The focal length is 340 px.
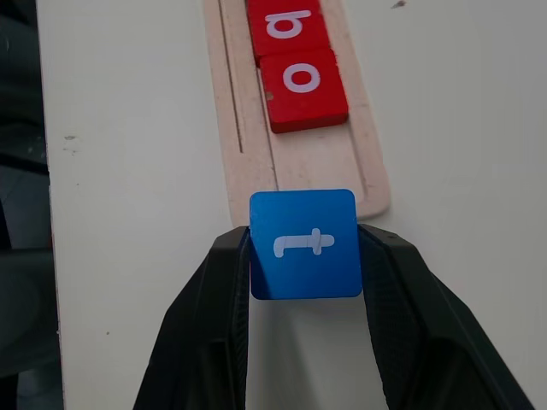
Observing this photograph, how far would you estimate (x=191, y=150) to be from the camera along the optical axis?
0.13m

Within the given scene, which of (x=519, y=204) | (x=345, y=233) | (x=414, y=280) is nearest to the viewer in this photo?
(x=414, y=280)

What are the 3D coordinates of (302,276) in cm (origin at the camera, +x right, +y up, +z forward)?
(0.9, -1.9, 9.1)

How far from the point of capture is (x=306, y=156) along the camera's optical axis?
128 mm

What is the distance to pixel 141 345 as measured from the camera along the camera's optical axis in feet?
0.39

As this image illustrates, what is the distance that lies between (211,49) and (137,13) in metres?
0.04

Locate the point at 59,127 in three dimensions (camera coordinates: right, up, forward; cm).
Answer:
(-8.6, 3.2, 13.7)

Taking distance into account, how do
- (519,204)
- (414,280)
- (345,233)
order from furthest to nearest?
(519,204) > (345,233) > (414,280)

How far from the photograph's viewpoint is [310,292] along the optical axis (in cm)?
9.0

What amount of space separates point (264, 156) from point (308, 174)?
18mm

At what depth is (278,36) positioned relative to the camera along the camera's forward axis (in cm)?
13.1

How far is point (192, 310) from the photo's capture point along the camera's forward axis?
65 millimetres

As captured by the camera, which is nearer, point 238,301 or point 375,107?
point 238,301

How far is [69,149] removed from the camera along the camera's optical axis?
0.14 meters

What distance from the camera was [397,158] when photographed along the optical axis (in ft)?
0.44

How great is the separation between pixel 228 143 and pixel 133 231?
1.92 inches

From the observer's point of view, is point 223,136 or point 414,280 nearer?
point 414,280

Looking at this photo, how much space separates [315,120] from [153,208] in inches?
2.75

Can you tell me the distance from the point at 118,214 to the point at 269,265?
0.229 feet

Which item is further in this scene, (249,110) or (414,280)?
(249,110)

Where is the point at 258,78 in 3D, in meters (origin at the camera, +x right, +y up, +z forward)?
(-0.004, 0.051, 0.135)

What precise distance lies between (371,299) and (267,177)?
0.06 m

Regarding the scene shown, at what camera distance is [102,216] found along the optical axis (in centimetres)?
12.9
